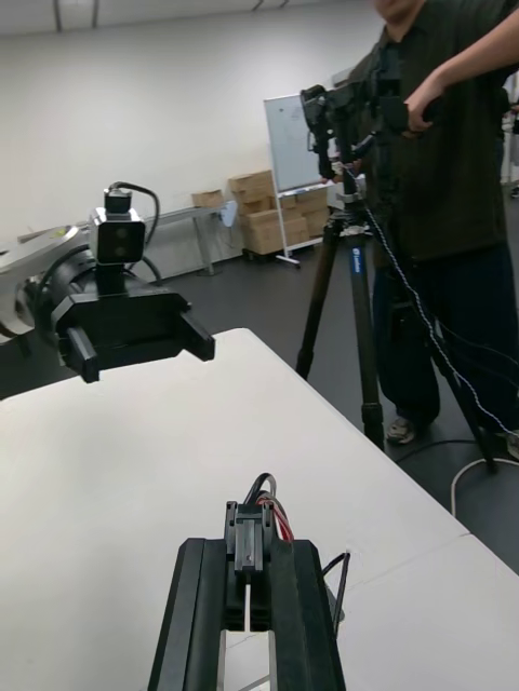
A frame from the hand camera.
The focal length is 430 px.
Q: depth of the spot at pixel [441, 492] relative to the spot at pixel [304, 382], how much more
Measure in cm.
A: around 59.7 cm
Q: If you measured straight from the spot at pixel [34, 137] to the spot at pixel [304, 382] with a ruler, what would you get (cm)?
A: around 464.3 cm
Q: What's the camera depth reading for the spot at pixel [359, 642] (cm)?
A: around 41.0 cm
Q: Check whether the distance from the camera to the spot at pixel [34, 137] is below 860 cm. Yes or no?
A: yes
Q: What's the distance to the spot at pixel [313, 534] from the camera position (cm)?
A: around 53.9 cm
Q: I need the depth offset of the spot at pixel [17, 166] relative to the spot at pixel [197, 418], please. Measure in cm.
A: around 343.2 cm
